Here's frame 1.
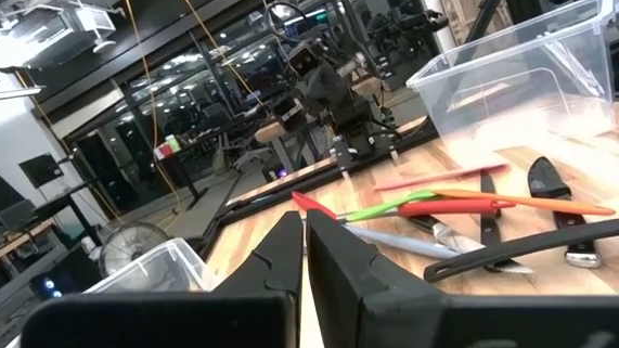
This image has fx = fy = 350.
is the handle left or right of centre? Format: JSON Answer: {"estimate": "right"}
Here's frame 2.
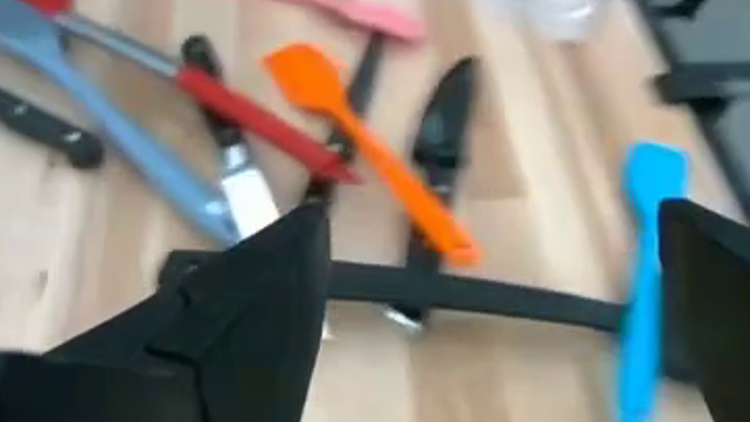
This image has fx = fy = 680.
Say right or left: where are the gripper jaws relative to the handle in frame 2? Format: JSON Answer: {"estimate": "right"}
